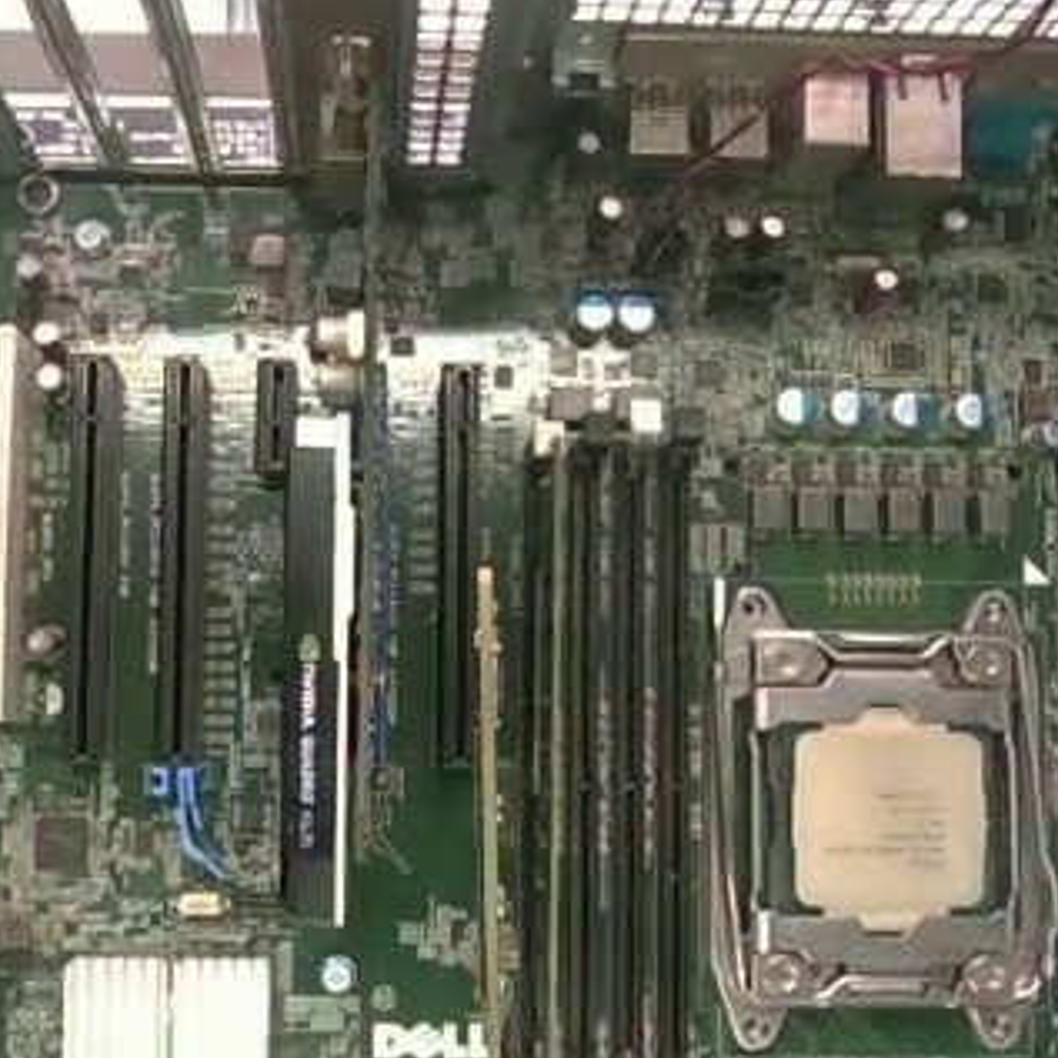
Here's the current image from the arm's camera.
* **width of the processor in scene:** 4.4 centimetres.
